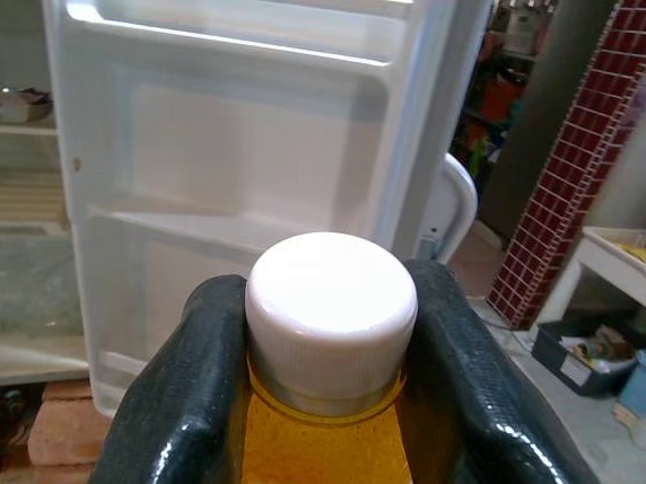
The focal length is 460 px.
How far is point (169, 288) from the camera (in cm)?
62.8
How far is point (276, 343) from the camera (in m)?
0.069
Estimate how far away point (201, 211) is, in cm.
54.6
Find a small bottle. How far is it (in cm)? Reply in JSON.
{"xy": [331, 301], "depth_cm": 7.1}
